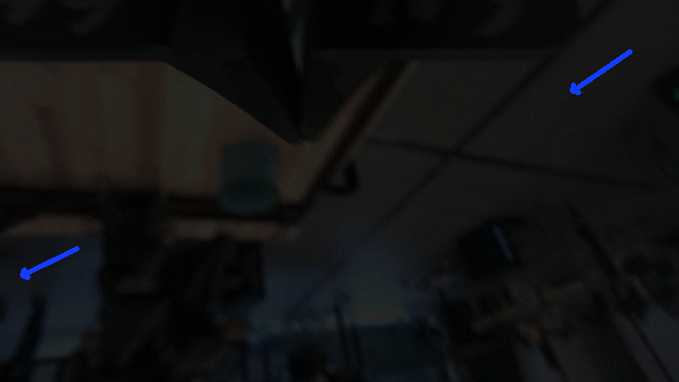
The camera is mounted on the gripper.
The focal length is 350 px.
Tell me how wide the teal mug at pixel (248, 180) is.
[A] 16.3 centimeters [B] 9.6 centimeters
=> B
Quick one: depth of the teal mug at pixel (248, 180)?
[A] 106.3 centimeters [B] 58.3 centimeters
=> B
